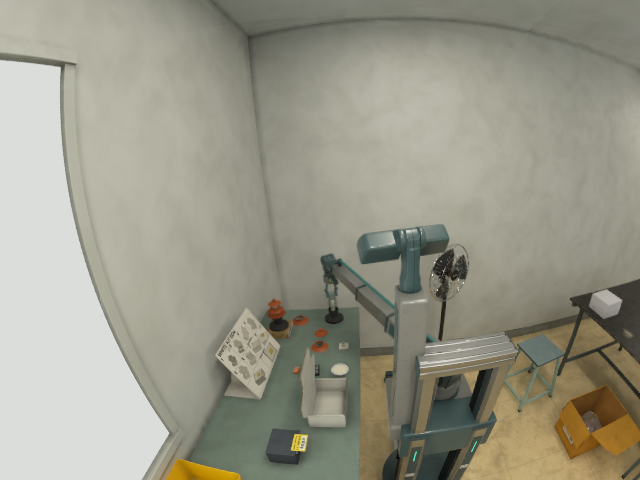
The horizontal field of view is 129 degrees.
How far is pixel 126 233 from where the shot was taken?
741 millimetres

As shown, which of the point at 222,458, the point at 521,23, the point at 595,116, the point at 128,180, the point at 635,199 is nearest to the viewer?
the point at 128,180

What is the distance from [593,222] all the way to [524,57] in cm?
170.4

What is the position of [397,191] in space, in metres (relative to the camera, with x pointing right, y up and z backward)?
(0.582, 0.364, -2.053)

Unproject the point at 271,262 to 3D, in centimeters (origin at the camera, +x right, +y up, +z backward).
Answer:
(-38.5, -17.8, -222.1)

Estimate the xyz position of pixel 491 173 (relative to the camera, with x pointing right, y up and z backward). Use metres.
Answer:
(1.354, 0.525, -1.914)

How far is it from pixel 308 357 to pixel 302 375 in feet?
0.436

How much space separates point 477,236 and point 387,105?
1.259 m

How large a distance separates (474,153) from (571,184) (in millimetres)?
1101

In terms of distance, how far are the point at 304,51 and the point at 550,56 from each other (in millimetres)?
2151

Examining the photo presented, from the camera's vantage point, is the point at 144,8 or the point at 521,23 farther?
the point at 521,23

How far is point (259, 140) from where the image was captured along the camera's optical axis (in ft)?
6.722

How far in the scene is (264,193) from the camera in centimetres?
216.1

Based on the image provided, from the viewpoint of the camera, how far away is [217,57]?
52.73 inches

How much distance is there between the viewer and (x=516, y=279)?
7.016 feet

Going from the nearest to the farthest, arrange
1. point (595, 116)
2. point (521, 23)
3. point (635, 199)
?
point (521, 23) → point (595, 116) → point (635, 199)

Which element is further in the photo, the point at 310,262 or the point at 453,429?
the point at 310,262

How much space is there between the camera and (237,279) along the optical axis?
156.4 centimetres

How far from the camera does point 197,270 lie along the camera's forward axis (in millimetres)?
1155

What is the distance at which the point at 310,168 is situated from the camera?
207.4 centimetres

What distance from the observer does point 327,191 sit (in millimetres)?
2113

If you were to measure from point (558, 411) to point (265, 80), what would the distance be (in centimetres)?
341.8

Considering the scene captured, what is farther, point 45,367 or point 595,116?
point 595,116
